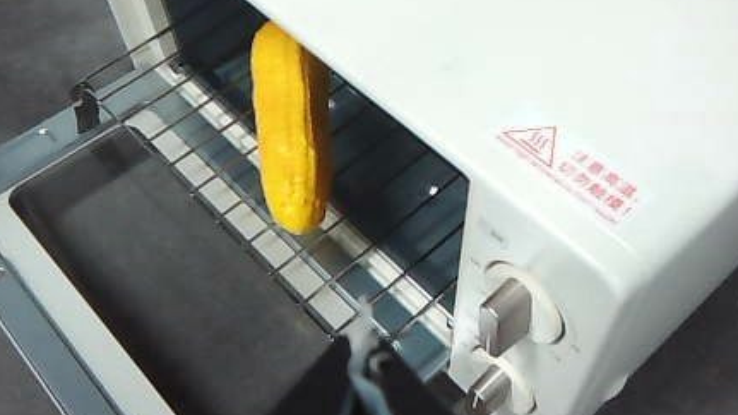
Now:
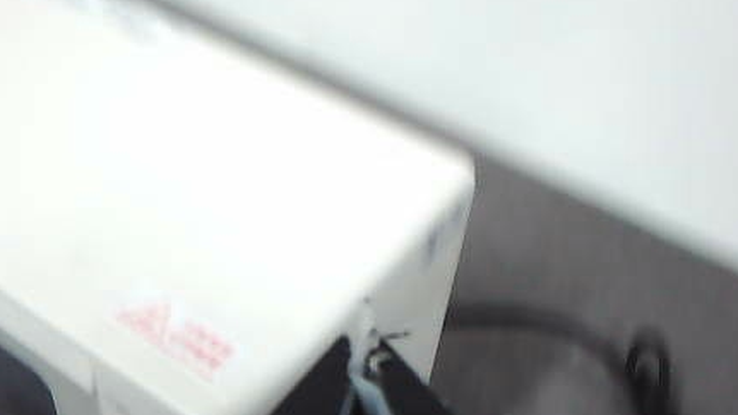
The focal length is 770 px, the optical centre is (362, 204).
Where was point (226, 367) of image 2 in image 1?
[631, 210]
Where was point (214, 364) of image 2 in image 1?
[616, 203]
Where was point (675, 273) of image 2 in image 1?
out of view
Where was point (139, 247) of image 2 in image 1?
[518, 56]
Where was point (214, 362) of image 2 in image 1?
[616, 201]
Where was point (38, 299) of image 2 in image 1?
[416, 107]
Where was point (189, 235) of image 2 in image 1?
[574, 46]
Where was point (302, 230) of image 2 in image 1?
[710, 48]
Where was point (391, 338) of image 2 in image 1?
out of view
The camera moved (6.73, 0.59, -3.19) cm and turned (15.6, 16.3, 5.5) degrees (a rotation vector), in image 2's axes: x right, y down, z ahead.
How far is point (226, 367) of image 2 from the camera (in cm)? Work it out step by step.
Same point in image 1: (631, 210)
Lens distortion: small
Without the rotation = (631, 210) rotated by (-15.6, -16.3, -5.5) degrees = (415, 405)
Parallax in x = 415 - 226 = 189 px
Pixels from centre = 415 - 362 = 53 px
Depth = (focal length * move right - pixels from centre * move ahead) / parallax = (770 * 6.73 - 53 * (-3.19)) / 189 = (5182.1 - (-169.07)) / 189 = 5351.17 / 189 = 28.3 cm
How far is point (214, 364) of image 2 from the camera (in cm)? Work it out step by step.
Same point in image 1: (616, 203)
Lens distortion: small
Without the rotation = (616, 203) rotated by (-15.6, -16.3, -5.5) degrees = (401, 400)
Parallax in x = 401 - 214 = 187 px
Pixels from centre = 401 - 362 = 39 px
Depth = (focal length * move right - pixels from centre * move ahead) / parallax = (770 * 6.73 - 39 * (-3.19)) / 187 = (5182.1 - (-124.41)) / 187 = 5306.51 / 187 = 28.4 cm
